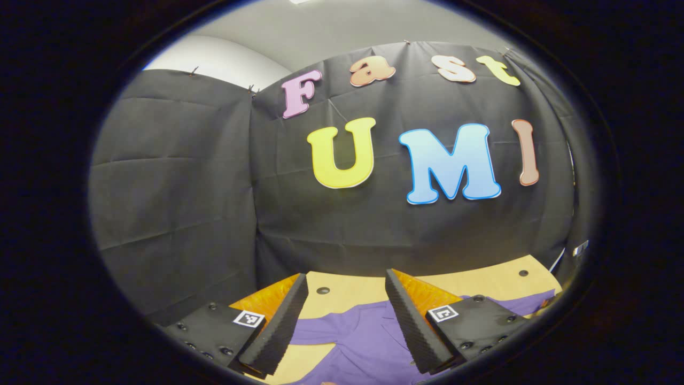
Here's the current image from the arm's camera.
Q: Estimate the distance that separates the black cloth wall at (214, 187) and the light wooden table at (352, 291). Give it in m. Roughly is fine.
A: 1.01 m
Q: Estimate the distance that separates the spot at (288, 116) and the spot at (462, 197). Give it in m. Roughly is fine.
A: 1.07 m
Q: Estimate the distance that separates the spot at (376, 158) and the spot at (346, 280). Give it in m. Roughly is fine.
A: 0.65 m
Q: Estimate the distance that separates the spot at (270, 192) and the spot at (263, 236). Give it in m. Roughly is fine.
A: 0.34 m
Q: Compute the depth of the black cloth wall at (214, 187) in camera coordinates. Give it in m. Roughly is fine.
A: 0.84 m
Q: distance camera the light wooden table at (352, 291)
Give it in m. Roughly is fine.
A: 0.62 m
